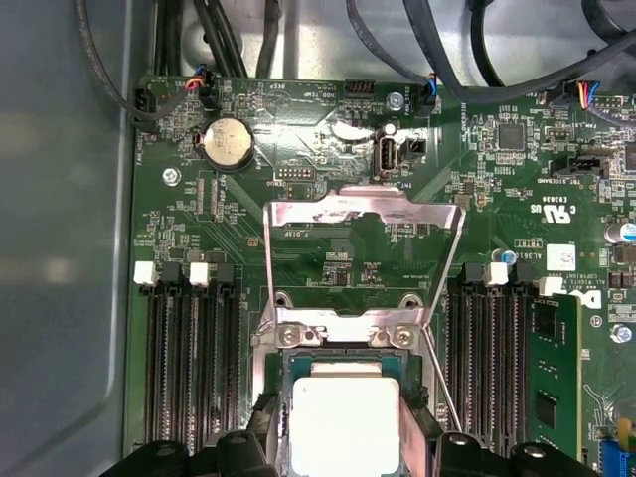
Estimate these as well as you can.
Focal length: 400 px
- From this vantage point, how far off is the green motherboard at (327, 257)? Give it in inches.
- 6.6 in
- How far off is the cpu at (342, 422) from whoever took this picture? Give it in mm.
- 148 mm
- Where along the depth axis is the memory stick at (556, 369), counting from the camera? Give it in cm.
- 14.6 cm
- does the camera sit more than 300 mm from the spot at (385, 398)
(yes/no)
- no
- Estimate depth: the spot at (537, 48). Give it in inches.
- 7.4 in
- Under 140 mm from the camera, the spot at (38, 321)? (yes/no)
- yes
